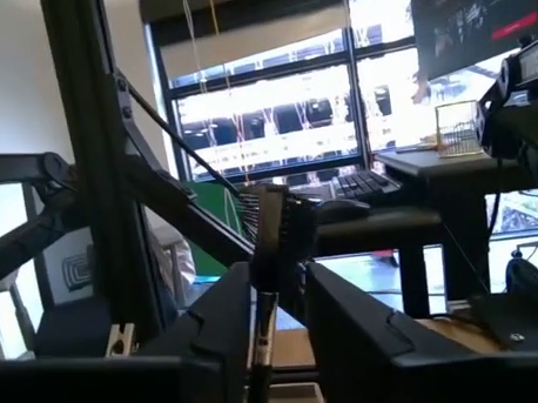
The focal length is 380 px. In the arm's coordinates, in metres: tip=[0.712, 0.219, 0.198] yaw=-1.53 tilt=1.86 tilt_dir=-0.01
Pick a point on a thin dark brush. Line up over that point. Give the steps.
Thin dark brush: at (268, 254)
Spot straight below the gripper: (284, 276)
Gap right in the picture ≈ -0.003 m
Gap up in the picture ≈ -0.005 m (measured in the arm's xy plane; from this camera angle, the point appears above the landing spot)
Picture right, in the arm's axes = (cos(yaw), sin(yaw)) = (cos(-1.53), sin(-1.53)) = (0.041, -0.999)
Picture up, in the arm's axes = (-sin(yaw), cos(yaw)) = (0.999, 0.041)
Move = gap right × picture right + gap up × picture up = -0.003 × (0.041, -0.999) + (-0.005) × (0.999, 0.041) = (-0.005, 0.003) m
Target = tip + move = (0.712, 0.219) + (-0.005, 0.003) = (0.707, 0.222) m
Distance to move = √((-0.005)² + 0.003²) = 0.006 m
Lined up before the move (within 0.02 m)? 0.006 < 0.02, so yes
